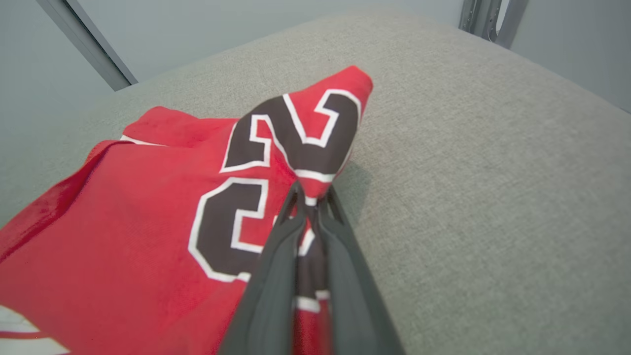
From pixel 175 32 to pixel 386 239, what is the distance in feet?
2.164

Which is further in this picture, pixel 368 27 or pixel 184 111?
pixel 368 27

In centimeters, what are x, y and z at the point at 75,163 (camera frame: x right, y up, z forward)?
(-22.6, 1.0, 21.9)

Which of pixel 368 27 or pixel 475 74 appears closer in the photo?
pixel 475 74

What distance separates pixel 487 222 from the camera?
4.98 inches

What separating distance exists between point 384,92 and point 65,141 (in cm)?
34.1

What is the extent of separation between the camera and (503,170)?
14.3 cm

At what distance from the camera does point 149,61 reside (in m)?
0.569

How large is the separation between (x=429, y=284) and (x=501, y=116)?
0.444 feet

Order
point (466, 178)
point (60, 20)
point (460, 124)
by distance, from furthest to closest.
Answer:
point (60, 20)
point (460, 124)
point (466, 178)

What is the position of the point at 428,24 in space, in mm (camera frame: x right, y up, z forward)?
(136, 179, 282)

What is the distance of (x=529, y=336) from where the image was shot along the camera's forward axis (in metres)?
0.095

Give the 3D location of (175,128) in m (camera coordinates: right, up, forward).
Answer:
(-0.109, 0.036, 0.187)

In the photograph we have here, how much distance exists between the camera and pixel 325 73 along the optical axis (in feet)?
0.780

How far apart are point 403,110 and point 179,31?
23.46 inches

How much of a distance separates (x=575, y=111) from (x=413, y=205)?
14.5cm

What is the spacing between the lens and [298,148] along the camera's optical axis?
9.5cm

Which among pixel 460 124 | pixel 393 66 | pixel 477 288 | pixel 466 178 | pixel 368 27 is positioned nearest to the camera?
pixel 477 288

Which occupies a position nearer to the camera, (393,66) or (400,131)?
(400,131)

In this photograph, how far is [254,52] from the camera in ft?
1.028

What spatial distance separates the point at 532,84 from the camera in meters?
0.187

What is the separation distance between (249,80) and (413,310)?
0.816 ft

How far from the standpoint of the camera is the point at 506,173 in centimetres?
14.2
